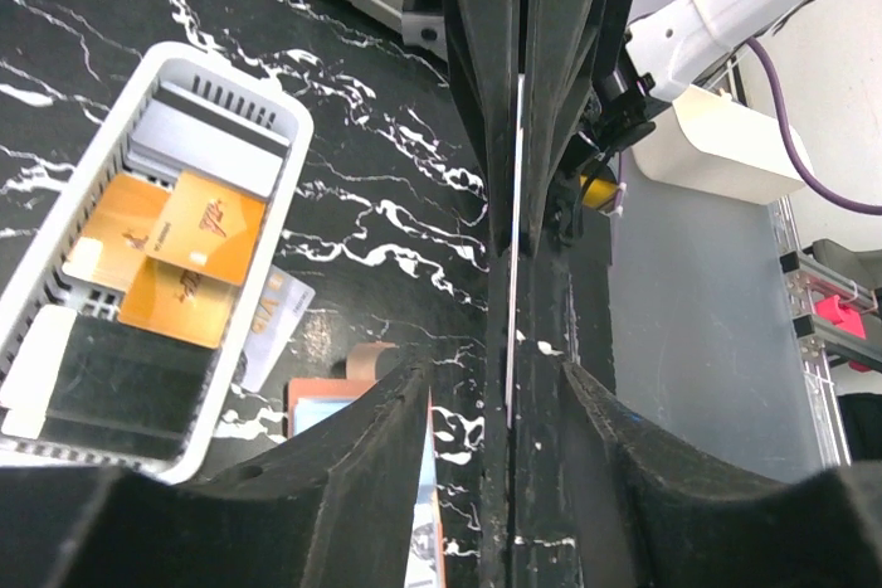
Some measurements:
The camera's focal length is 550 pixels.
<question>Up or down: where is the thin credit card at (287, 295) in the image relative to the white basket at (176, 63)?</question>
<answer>down</answer>
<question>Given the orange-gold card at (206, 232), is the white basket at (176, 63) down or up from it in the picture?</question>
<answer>up</answer>
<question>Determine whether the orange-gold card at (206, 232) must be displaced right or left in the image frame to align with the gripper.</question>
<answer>right</answer>
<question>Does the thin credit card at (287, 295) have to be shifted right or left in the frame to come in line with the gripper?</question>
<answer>right</answer>
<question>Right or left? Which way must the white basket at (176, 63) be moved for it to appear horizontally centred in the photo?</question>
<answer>right</answer>
